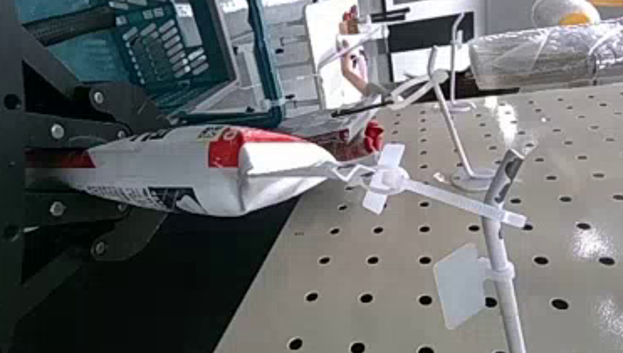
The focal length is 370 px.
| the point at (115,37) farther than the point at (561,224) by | 235 mm |
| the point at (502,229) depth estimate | 212 mm |
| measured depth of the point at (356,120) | 237 mm |
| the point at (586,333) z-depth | 145 mm |
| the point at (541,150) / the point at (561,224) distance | 102 mm |
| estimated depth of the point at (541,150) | 284 mm |
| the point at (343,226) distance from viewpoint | 249 mm |
